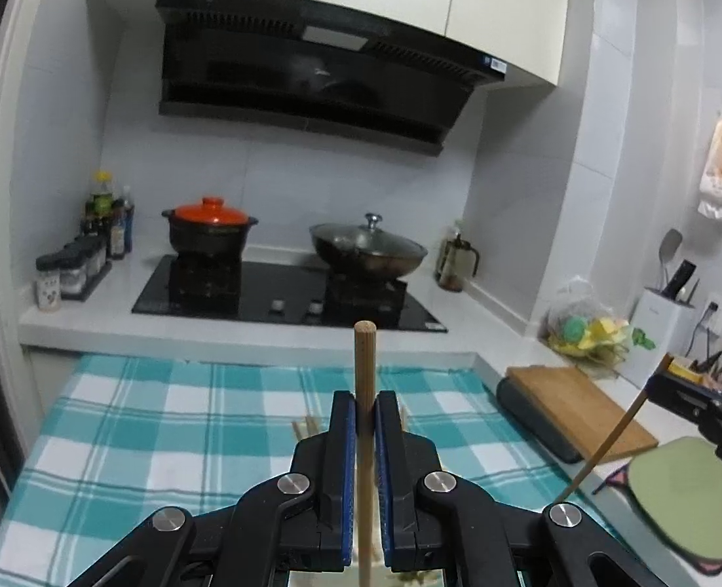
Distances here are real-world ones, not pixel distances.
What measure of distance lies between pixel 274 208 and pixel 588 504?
1160 mm

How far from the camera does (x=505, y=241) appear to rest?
1199 mm

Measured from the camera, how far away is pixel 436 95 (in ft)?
3.525

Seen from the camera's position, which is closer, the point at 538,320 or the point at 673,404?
the point at 673,404

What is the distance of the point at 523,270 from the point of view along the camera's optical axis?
110.7 centimetres

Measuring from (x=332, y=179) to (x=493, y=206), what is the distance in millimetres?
536

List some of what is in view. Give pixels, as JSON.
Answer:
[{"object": "wooden chopstick", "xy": [365, 365]}]

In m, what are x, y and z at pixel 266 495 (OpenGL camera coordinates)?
(-0.019, -0.040, -0.072)

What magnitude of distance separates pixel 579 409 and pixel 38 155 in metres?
1.218

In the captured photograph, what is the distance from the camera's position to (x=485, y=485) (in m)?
0.573

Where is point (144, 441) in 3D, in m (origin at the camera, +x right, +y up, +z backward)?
(-0.323, -0.220, -0.512)

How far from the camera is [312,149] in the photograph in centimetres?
121.9

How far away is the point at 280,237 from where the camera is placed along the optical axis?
1.298 meters

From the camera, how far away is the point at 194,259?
94.3 centimetres

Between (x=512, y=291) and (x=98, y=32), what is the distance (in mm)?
1388

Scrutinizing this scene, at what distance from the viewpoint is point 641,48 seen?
816 millimetres

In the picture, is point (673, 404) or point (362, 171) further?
point (362, 171)

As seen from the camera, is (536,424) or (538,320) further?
(538,320)
